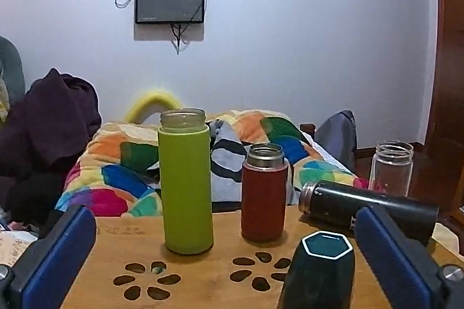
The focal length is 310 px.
How wide is the green bottle, so I know how far to open the claw?
1: 13.5 centimetres
2: 6.0 centimetres
3: 20.3 centimetres
4: 9.0 centimetres
2
Which has the larger depth value, the green bottle or the colourful blanket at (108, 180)?
1: the colourful blanket
2: the green bottle
1
